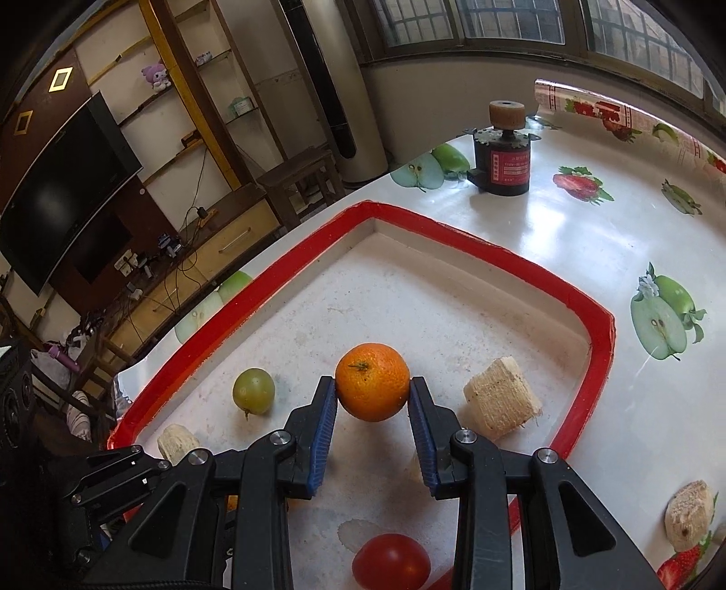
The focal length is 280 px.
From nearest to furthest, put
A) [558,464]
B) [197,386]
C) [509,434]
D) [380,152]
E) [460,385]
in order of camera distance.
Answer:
[558,464]
[509,434]
[460,385]
[197,386]
[380,152]

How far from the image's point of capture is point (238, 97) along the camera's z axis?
1268mm

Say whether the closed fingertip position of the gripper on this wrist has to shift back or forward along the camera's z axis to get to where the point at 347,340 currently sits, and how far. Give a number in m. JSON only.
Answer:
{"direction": "forward", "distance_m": 0.045}

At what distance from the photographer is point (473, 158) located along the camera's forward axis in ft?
0.87

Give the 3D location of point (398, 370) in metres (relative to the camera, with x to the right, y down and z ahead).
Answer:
(0.011, 0.023, 0.111)

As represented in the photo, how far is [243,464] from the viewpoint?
2.54 inches

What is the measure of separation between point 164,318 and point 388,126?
1.99 metres

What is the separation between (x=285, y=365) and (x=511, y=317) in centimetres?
14.6

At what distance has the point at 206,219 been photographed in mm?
1496

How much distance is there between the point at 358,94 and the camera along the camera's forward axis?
136.5 centimetres

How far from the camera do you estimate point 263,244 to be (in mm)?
1647

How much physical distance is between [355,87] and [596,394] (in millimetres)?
1912

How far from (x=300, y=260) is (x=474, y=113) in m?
1.51

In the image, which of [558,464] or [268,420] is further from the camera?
[268,420]

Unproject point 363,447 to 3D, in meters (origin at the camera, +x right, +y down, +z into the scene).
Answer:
(-0.003, 0.069, 0.132)

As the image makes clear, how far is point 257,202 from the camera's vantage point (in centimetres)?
145.6

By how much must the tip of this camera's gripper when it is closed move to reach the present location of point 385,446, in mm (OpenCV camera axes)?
(6, 31, 1)

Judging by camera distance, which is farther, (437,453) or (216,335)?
(216,335)

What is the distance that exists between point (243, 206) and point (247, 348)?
5.179 ft

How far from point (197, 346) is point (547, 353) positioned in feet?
0.74

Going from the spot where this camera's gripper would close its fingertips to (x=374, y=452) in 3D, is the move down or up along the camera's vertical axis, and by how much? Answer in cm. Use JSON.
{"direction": "down", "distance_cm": 3.4}

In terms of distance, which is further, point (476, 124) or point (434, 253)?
point (476, 124)

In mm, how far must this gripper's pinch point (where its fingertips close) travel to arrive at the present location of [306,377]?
53

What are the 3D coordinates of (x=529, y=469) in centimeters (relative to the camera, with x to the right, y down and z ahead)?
(4.6, 4.6, 6.2)

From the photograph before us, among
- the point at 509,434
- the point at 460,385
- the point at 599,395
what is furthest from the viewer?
the point at 460,385

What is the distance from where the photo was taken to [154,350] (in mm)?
209

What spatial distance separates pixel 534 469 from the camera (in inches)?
2.35
